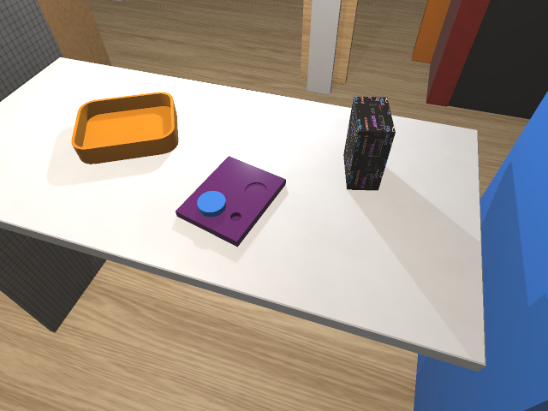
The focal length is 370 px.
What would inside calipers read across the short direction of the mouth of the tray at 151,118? 15.4 cm
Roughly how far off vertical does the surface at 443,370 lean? 0 deg
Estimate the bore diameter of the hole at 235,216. 1.9 cm
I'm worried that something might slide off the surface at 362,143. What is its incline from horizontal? 90 deg
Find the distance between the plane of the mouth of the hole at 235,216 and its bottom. 1.0 cm
